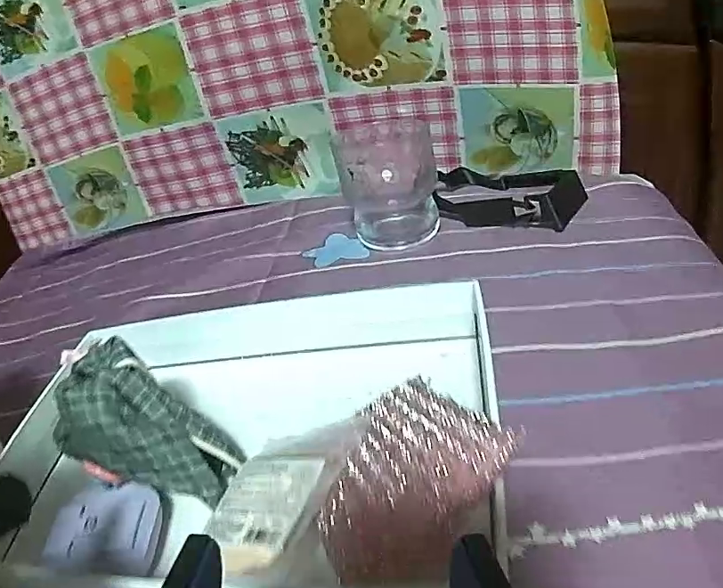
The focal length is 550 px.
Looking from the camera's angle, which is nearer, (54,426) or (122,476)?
(122,476)

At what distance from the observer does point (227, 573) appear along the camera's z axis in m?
0.190

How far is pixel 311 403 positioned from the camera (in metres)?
0.301

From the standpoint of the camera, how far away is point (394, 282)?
0.409 metres

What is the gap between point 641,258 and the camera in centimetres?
37.6

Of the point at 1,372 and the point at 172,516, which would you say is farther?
the point at 1,372

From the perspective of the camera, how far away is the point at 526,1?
43.7 centimetres

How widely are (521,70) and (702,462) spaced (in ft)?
1.308

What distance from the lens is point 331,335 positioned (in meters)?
0.336

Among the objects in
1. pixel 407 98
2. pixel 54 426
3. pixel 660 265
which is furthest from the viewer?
pixel 407 98

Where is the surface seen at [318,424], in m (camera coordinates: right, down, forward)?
(-0.023, 0.069, 0.284)

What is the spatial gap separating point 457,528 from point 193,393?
0.216m

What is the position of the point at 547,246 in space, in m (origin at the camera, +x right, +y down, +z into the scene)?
(0.144, -0.041, 0.413)

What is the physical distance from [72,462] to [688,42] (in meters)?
0.658

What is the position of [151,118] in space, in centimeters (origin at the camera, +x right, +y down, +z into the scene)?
(-22.6, -20.4, 56.0)

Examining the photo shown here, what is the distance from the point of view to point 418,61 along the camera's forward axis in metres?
0.493

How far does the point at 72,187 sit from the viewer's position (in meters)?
0.623

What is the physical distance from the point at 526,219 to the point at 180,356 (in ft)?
0.961

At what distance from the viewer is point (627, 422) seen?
24.4 centimetres

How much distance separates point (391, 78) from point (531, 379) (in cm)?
34.5

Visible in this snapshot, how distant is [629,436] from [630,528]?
0.054 m

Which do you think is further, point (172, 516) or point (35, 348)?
point (35, 348)

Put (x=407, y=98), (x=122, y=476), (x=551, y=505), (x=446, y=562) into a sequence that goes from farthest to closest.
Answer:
(x=407, y=98) > (x=122, y=476) > (x=551, y=505) > (x=446, y=562)
